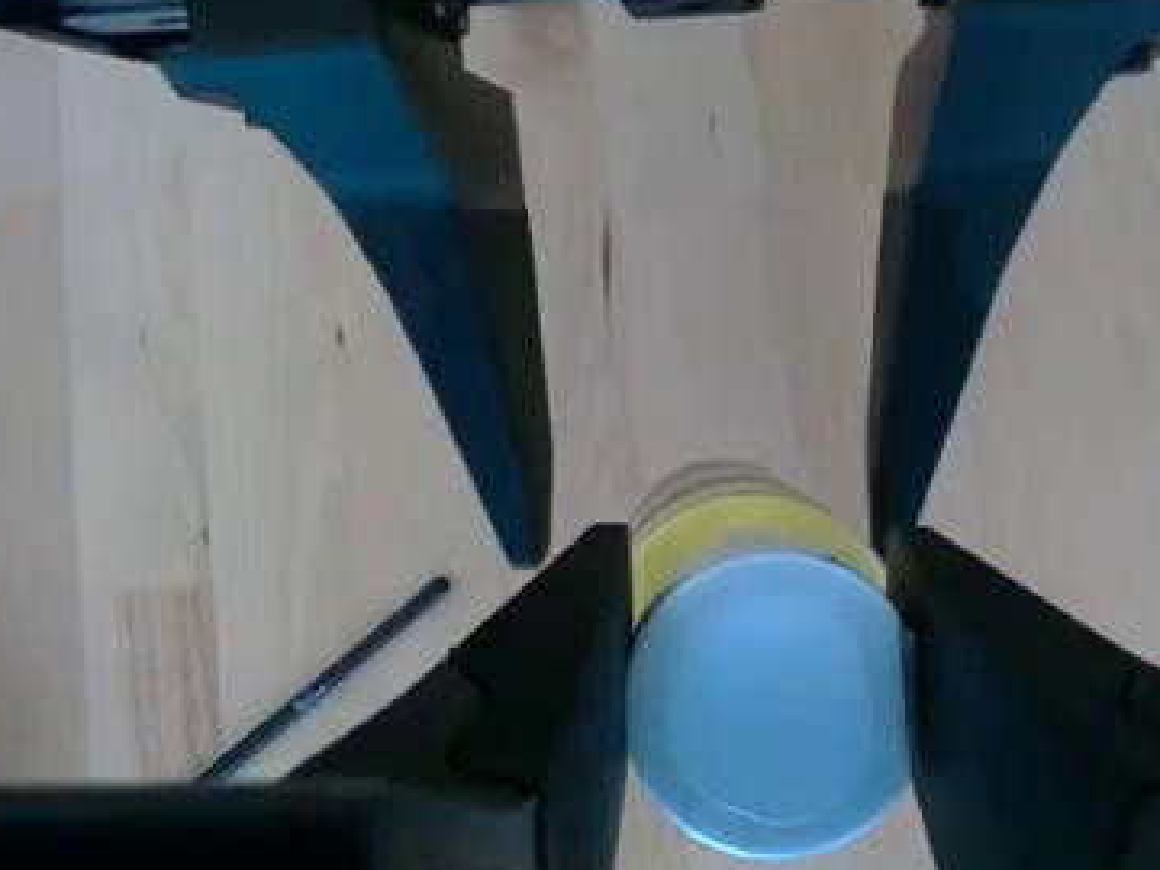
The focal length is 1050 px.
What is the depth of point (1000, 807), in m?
0.08
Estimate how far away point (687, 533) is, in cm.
10.2
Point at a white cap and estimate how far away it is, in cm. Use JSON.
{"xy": [765, 678], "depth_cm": 9.0}
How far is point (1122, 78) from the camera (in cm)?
30.0
